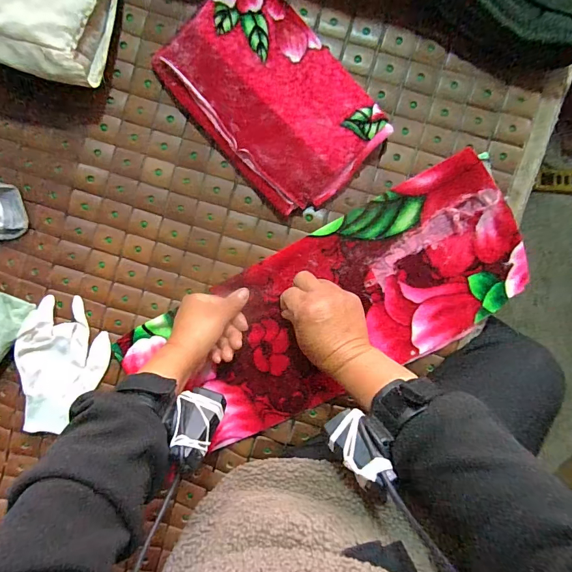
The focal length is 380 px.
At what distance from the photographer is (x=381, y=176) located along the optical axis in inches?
18.10

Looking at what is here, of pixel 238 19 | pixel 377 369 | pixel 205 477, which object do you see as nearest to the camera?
pixel 377 369

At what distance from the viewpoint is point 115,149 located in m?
0.45

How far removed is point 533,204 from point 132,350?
123.1 centimetres

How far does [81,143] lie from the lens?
0.44 meters

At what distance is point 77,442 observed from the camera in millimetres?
266

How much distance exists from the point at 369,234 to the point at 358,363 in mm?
153

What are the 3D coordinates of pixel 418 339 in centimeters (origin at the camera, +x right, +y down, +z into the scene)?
(15.0, 6.3, 45.2)

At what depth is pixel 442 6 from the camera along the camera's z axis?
436 mm

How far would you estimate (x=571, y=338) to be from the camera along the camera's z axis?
1198 mm

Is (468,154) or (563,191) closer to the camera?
(468,154)

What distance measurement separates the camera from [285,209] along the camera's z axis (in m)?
0.44

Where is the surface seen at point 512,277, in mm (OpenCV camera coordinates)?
(256, -8, 462)

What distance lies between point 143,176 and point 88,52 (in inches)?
5.31

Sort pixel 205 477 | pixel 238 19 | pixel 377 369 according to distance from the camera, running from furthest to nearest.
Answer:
1. pixel 205 477
2. pixel 238 19
3. pixel 377 369

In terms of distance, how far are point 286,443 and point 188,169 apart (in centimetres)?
35.0

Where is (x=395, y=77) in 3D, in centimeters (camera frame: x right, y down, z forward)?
(12.3, -23.8, 45.9)

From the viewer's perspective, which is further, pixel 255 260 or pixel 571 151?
pixel 571 151

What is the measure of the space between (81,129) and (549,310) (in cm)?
131.3

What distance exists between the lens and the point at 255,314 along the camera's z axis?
1.497 feet

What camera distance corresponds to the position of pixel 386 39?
45.6cm

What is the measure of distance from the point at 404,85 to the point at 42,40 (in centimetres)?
38.7
